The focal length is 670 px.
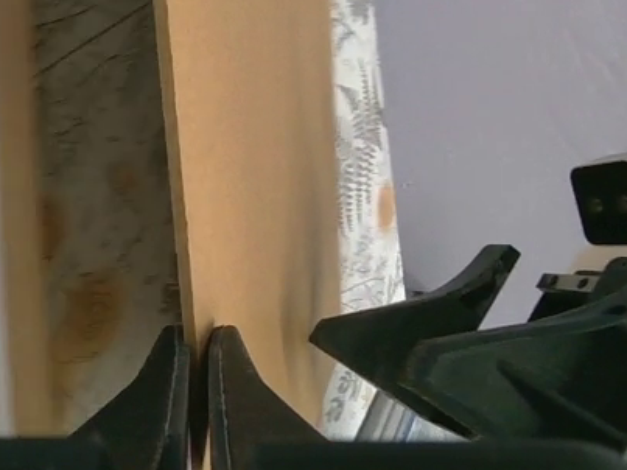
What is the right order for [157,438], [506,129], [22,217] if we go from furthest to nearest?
[506,129]
[22,217]
[157,438]

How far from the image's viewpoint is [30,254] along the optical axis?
0.646 ft

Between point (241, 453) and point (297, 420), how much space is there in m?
0.014

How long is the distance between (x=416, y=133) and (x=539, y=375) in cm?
36.2

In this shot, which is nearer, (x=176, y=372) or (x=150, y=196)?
(x=176, y=372)

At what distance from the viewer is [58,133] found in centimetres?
20.5

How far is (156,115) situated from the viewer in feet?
0.832

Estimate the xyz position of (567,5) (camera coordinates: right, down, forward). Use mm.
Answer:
(174, -160, 498)

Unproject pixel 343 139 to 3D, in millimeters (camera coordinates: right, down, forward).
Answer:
(17, -61, 434)

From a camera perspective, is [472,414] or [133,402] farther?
[472,414]

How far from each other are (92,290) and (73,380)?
0.103 ft

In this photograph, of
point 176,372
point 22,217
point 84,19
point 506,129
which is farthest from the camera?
point 506,129

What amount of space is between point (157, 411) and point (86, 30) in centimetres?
16.5

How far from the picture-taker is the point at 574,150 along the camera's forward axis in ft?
1.812

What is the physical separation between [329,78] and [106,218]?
212mm

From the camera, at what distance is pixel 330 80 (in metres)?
0.410

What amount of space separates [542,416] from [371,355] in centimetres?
9.3

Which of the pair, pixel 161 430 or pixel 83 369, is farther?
pixel 83 369

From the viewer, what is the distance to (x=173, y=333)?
0.129 m

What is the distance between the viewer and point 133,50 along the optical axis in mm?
238

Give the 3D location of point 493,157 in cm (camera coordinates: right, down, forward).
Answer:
(14.5, -6.3, 57.8)

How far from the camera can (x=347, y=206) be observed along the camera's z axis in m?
0.449

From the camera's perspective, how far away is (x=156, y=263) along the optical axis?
0.845 ft
